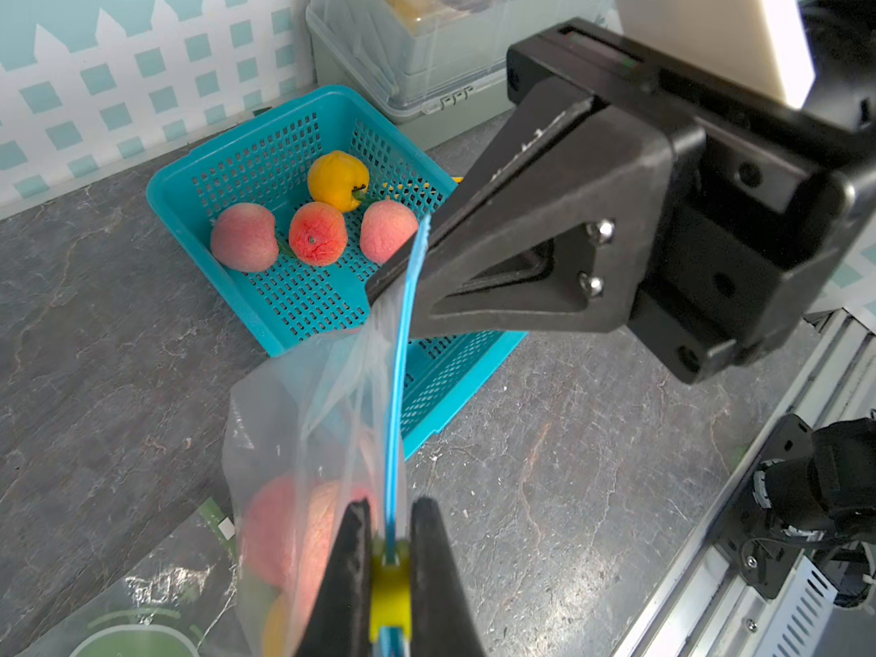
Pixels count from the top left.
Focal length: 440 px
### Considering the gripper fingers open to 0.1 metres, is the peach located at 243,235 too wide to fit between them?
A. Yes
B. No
B. No

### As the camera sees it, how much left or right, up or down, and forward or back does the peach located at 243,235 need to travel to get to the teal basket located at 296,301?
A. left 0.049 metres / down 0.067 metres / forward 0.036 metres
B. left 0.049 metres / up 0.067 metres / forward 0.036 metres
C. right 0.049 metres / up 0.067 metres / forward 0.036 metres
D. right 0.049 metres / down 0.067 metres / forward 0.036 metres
D. right 0.049 metres / down 0.067 metres / forward 0.036 metres

